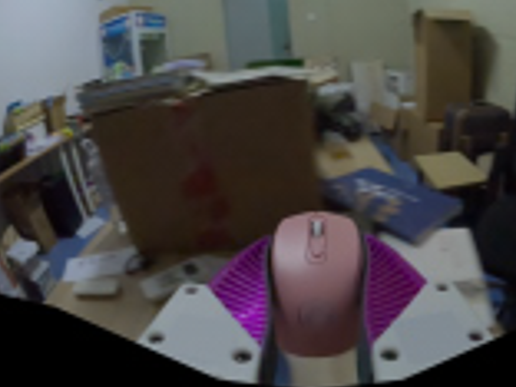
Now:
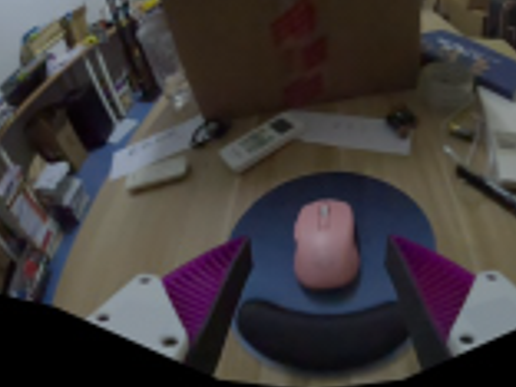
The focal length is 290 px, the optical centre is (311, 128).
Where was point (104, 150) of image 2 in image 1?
[71, 241]
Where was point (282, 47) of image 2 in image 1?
[191, 203]
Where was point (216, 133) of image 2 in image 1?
[144, 265]
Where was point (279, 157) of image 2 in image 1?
hidden
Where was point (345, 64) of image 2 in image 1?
[248, 218]
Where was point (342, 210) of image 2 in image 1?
hidden
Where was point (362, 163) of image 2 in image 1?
hidden
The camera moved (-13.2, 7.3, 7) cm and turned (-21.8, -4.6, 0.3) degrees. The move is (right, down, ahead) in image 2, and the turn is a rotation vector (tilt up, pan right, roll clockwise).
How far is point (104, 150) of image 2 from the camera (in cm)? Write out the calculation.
In image 1: (71, 241)
Lens distortion: too large to triangulate
Depth by eye: about 181.3 cm
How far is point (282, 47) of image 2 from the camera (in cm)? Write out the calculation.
In image 1: (191, 203)
Lens distortion: too large to triangulate
Depth by eye: about 44.9 cm
